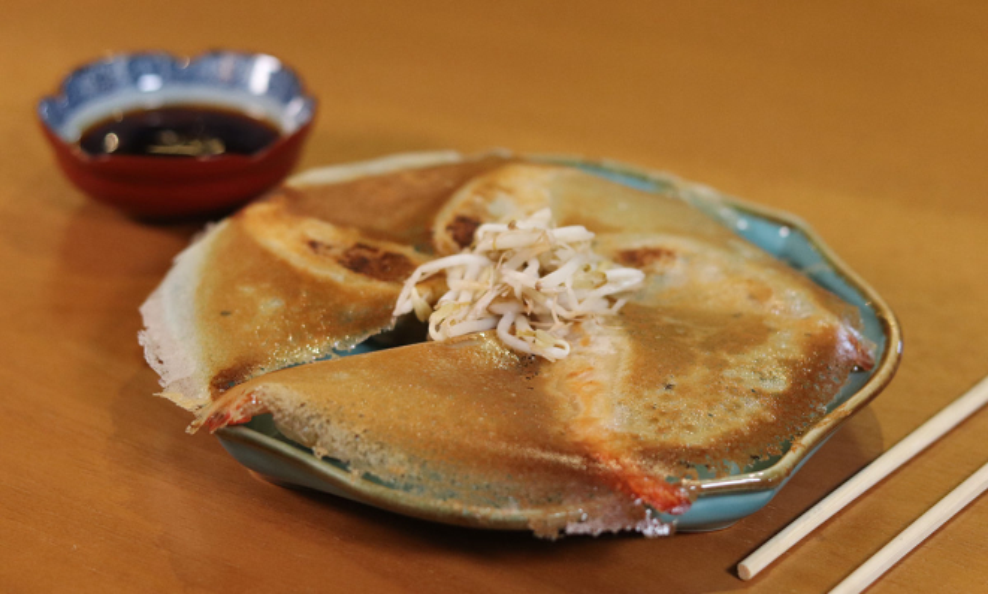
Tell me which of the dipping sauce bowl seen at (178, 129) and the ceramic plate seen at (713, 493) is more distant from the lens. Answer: dipping sauce bowl
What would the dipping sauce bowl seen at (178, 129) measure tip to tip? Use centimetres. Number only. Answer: 10
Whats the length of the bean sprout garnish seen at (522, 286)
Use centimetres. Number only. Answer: 7
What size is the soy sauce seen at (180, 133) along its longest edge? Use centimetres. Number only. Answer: 7
